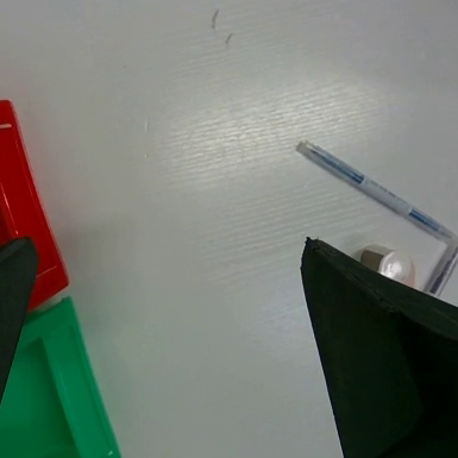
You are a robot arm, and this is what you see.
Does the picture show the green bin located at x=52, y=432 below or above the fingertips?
Below

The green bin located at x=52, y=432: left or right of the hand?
Left

